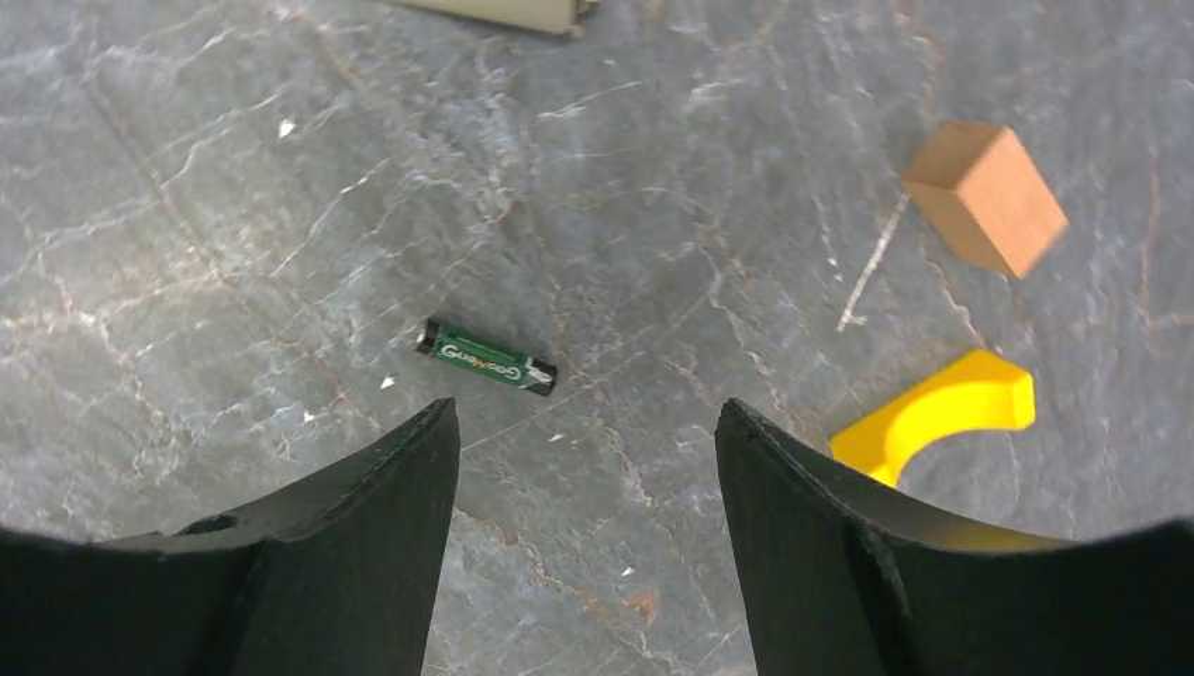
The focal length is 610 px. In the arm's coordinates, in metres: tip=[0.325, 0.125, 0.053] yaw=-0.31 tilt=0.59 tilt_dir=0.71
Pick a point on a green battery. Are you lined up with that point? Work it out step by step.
Green battery: at (449, 345)
Where the gripper would land: (541, 343)
Error right in the image ≈ -0.029 m
Error up in the image ≈ 0.004 m
Image right, in the arm's axes = (cos(yaw), sin(yaw)) = (cos(-0.31), sin(-0.31)) = (0.952, -0.305)
Image up, in the arm's axes = (-sin(yaw), cos(yaw)) = (0.305, 0.952)
Move = error right × image right + error up × image up = -0.029 × (0.952, -0.305) + 0.004 × (0.305, 0.952) = (-0.026, 0.013) m
Target = tip + move = (0.325, 0.125) + (-0.026, 0.013) = (0.299, 0.138) m
Distance to move = √((-0.026)² + 0.013²) = 0.029 m
Lined up (within 0.02 m)? 0.029 ≥ 0.02, so no
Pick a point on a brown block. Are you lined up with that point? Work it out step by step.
Brown block: at (972, 179)
Where the gripper would land: (541, 343)
Error right in the image ≈ 0.128 m
Error up in the image ≈ 0.047 m
Image right, in the arm's axes = (cos(yaw), sin(yaw)) = (cos(-0.31), sin(-0.31)) = (0.952, -0.305)
Image up, in the arm's axes = (-sin(yaw), cos(yaw)) = (0.305, 0.952)
Move = error right × image right + error up × image up = 0.128 × (0.952, -0.305) + 0.047 × (0.305, 0.952) = (0.136, 0.006) m
Target = tip + move = (0.325, 0.125) + (0.136, 0.006) = (0.461, 0.131) m
Distance to move = √(0.136² + 0.006²) = 0.136 m
Lined up (within 0.02 m)? 0.136 ≥ 0.02, so no
